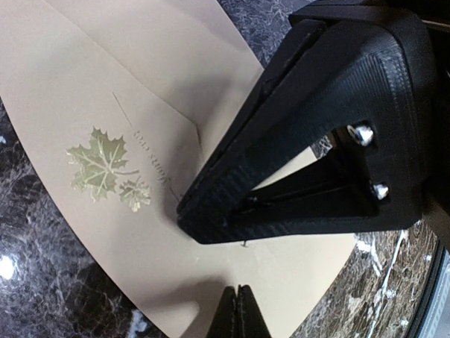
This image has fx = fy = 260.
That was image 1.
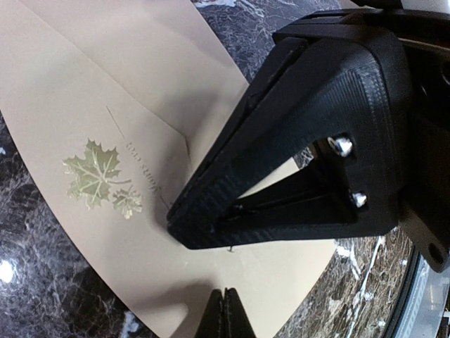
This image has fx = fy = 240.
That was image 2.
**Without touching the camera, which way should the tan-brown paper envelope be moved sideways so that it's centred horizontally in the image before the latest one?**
right

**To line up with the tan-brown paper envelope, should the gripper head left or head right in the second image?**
left

